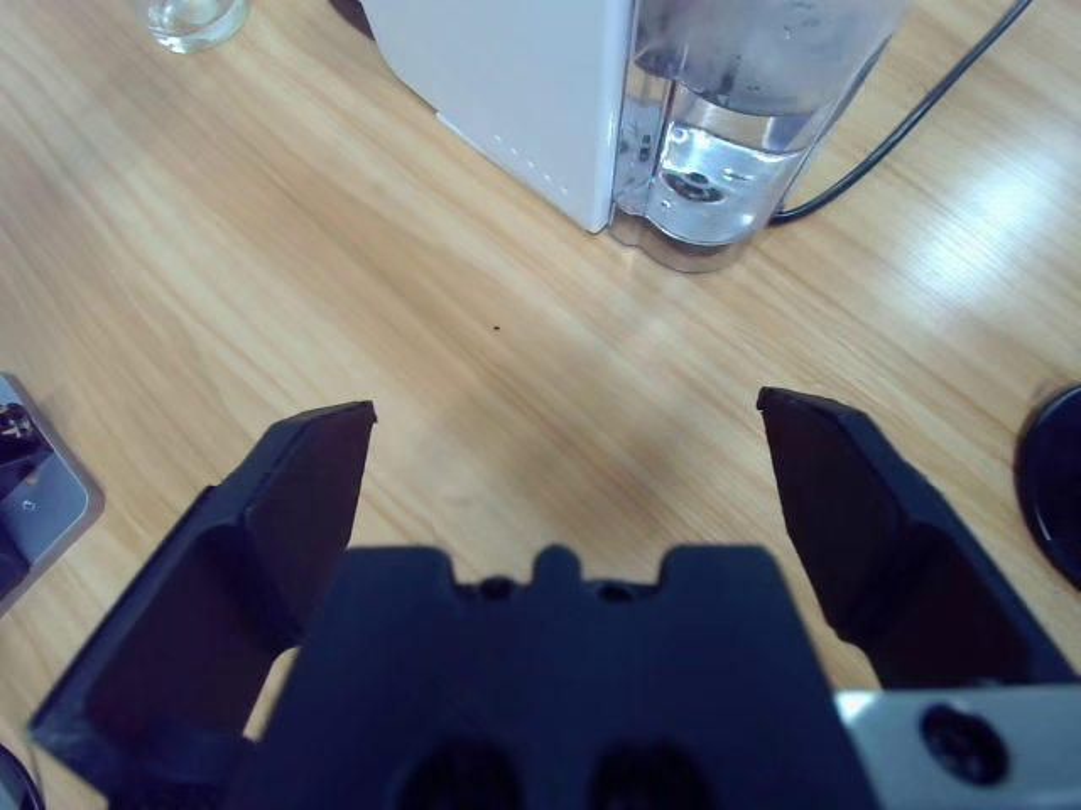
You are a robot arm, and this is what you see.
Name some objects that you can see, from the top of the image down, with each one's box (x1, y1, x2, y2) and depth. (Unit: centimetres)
- black cable: [770, 0, 1032, 224], 26.8 cm
- white coffee machine: [363, 0, 909, 270], 18.9 cm
- black round object: [1015, 385, 1081, 589], 23.0 cm
- black round object: [921, 704, 1008, 786], 4.6 cm

